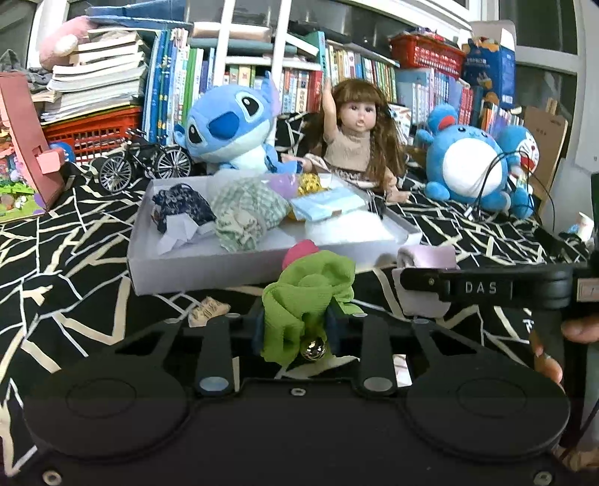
Prompt: is the white box at [195, 267] behind the round blue plush at [468, 161] depth-wise
Response: Nope.

Prompt: Given the doll at [359, 138] and the dark blue cloth at [184, 204], return the one farther from the camera.
Response: The doll.

Prompt: Is the toy bicycle at [146, 161] nearer to the point the photo was taken from than the blue packet at [326, 206]?
Response: Nope.

Prompt: Determine whether the spot at pixel [323, 309] is positioned at a distance of less than 5.9 cm from the camera.
Response: Nope.

